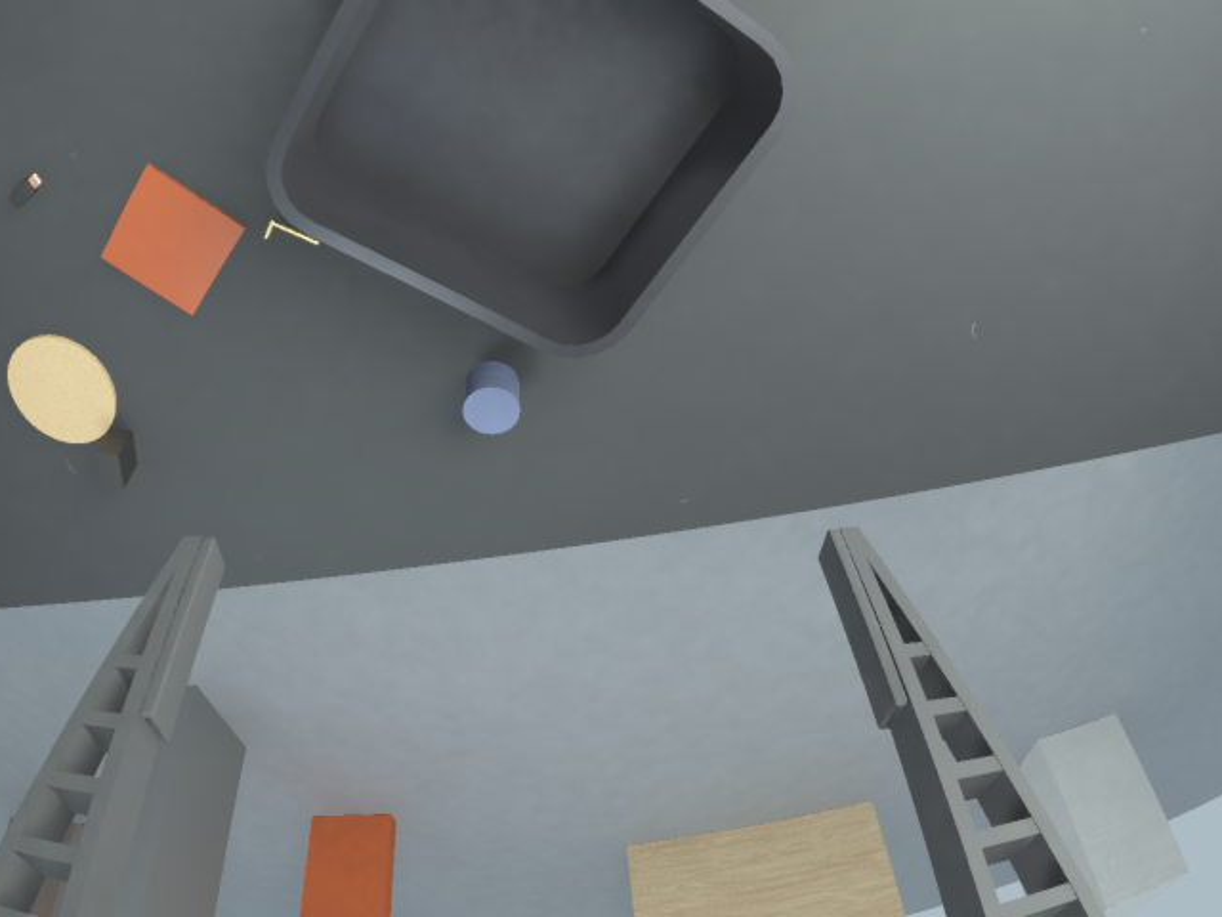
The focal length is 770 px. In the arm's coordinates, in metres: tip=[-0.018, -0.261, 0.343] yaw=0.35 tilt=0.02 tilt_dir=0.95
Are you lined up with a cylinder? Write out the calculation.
Cylinder: pixel (491, 398)
Where the gripper would land: (509, 98)
Gap right in the image ~ -0.015 m
Gap up in the image ~ -0.186 m
Image right, in the arm's axes = (cos(yaw), sin(yaw)) = (cos(0.35), sin(0.35)) = (0.939, 0.343)
Image up, in the arm's axes = (-sin(yaw), cos(yaw)) = (-0.343, 0.939)
Move = gap right * image right + gap up * image up = -0.015 * (0.939, 0.343) + (-0.186) * (-0.343, 0.939) = (0.050, -0.180) m
Target = tip + move = (-0.018, -0.261) + (0.050, -0.180) = (0.032, -0.441) m
Distance to move = sqrt(0.050**2 + (-0.180)**2) = 0.187 m
Lined up (within 0.02 m)? 0.187 >= 0.02, so no
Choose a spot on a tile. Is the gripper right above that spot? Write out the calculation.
Tile: pixel (172, 239)
Where the gripper would land: (509, 98)
Gap right in the image ~ -0.218 m
Gap up in the image ~ -0.075 m
Image right, in the arm's axes = (cos(yaw), sin(yaw)) = (cos(0.35), sin(0.35)) = (0.939, 0.343)
Image up, in the arm's axes = (-sin(yaw), cos(yaw)) = (-0.343, 0.939)
Move = gap right * image right + gap up * image up = -0.218 * (0.939, 0.343) + (-0.075) * (-0.343, 0.939) = (-0.179, -0.145) m
Target = tip + move = (-0.018, -0.261) + (-0.179, -0.145) = (-0.197, -0.406) m
Distance to move = sqrt((-0.179)**2 + (-0.145)**2) = 0.230 m
Lined up (within 0.02 m)? 0.230 >= 0.02, so no
